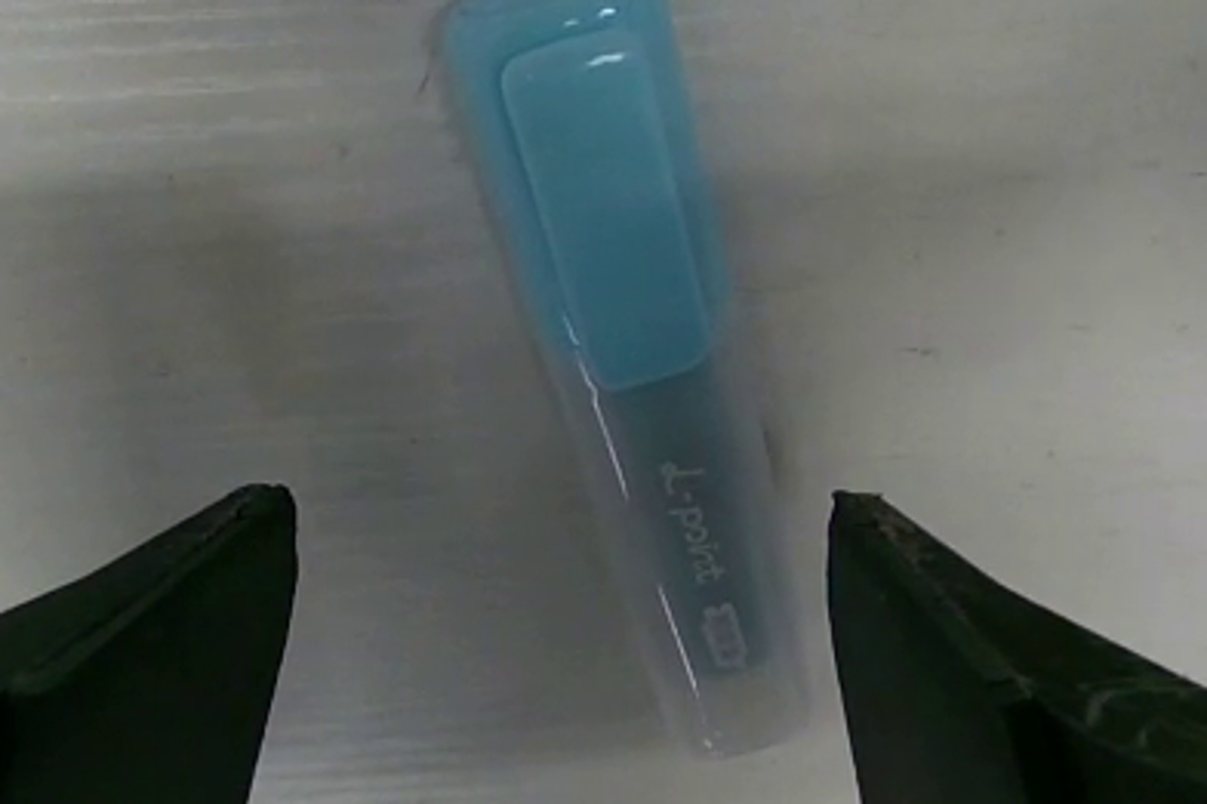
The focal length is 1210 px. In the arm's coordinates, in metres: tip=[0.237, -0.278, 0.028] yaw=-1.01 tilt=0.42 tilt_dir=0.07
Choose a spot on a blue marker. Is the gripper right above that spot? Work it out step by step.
Blue marker: pixel (629, 460)
Where the gripper would land: (537, 453)
Offset right in the image ≈ 0.010 m
Offset up in the image ≈ 0.006 m
Image right, in the arm's axes = (cos(yaw), sin(yaw)) = (cos(-1.01), sin(-1.01)) = (0.532, -0.847)
Image up, in the arm's axes = (-sin(yaw), cos(yaw)) = (0.847, 0.532)
Move = offset right × image right + offset up × image up = 0.010 × (0.532, -0.847) + 0.006 × (0.847, 0.532) = (0.010, -0.005) m
Target = tip + move = (0.237, -0.278) + (0.010, -0.005) = (0.247, -0.283) m
Distance to move = √(0.010² + (-0.005)²) = 0.011 m
Lined up (within 0.02 m)? 0.011 < 0.02, so yes
